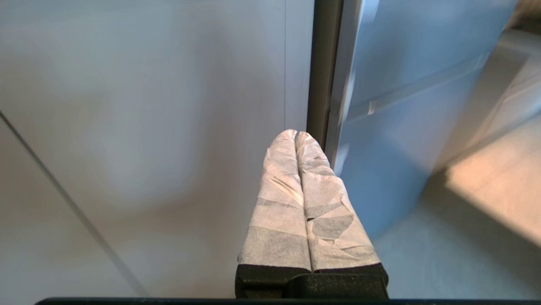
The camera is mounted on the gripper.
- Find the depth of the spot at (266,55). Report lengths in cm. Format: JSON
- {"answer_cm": 54.1}
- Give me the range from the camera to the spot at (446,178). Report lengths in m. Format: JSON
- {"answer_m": 1.552}
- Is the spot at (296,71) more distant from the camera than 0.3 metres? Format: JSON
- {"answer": true}
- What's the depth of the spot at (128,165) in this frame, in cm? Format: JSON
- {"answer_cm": 52.4}
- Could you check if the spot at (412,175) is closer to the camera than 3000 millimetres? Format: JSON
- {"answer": true}
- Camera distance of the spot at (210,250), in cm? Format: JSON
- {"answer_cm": 82.4}
